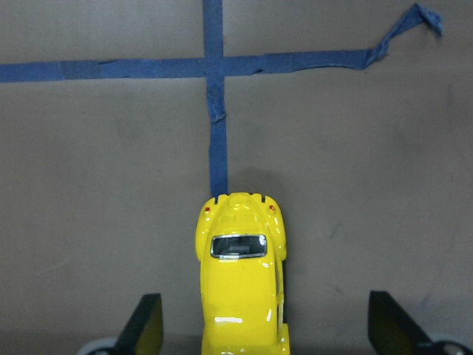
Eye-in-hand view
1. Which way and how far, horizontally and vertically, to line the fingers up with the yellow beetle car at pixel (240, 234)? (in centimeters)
Left 1.1 centimeters, up 3.2 centimeters
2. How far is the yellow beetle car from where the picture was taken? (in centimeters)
~16.1 centimeters
